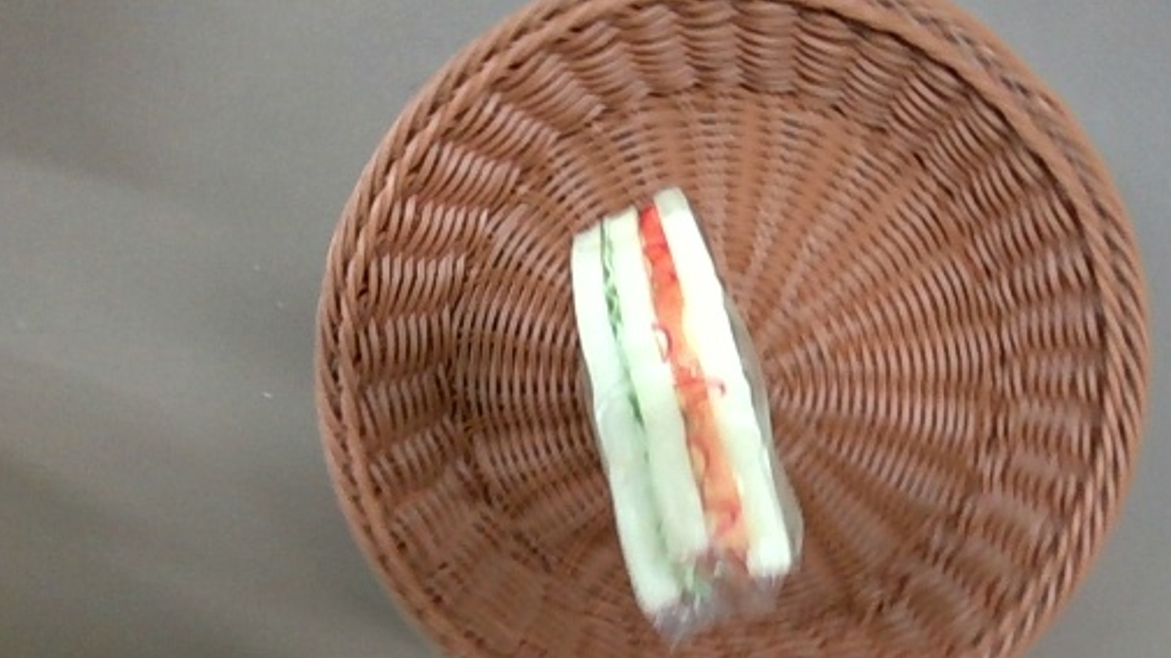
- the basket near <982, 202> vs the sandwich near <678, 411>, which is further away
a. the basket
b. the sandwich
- a.
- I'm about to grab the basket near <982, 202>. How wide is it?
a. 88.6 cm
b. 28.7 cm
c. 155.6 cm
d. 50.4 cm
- b.
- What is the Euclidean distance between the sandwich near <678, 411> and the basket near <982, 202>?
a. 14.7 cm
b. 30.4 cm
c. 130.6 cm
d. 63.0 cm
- a.
